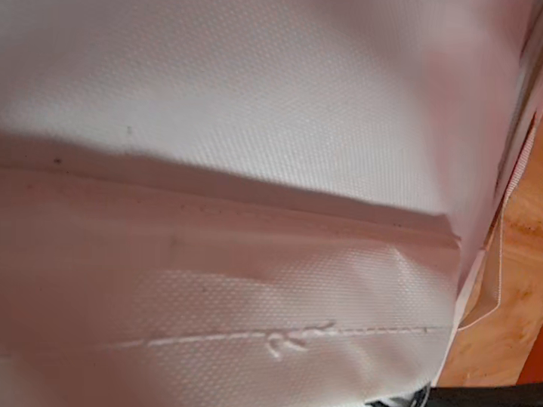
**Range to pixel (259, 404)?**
It's roughly 12.4 centimetres from the lens.

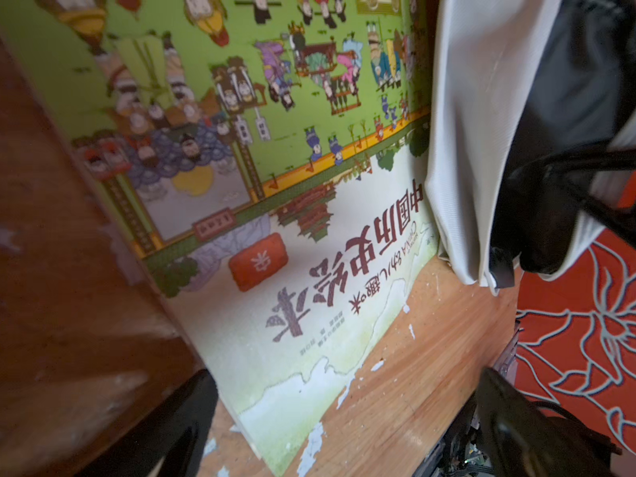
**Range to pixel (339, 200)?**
It's roughly 12.8 centimetres from the lens.

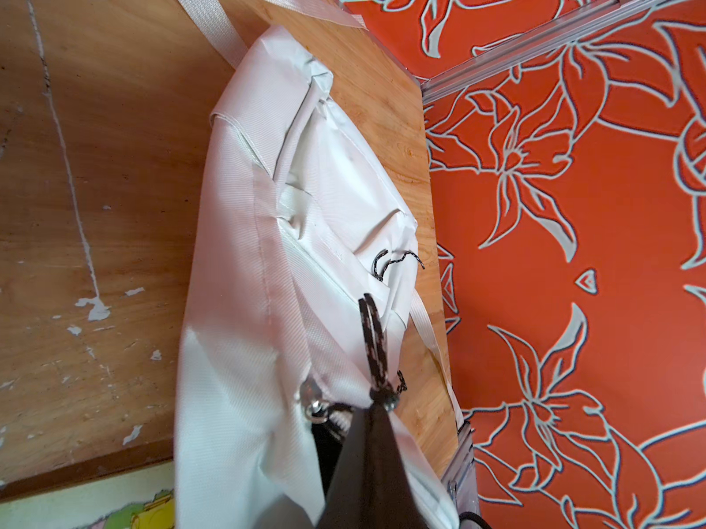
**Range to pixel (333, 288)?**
It's roughly 29.3 centimetres from the lens.

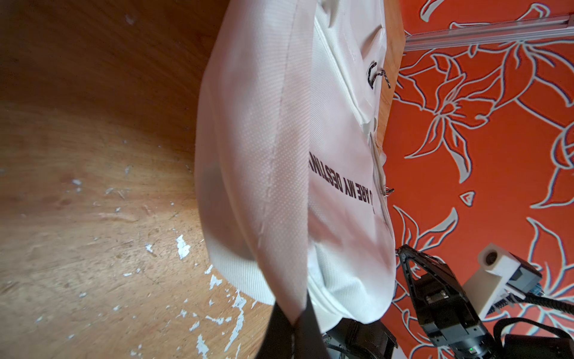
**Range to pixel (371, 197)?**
It's roughly 22.9 centimetres from the lens.

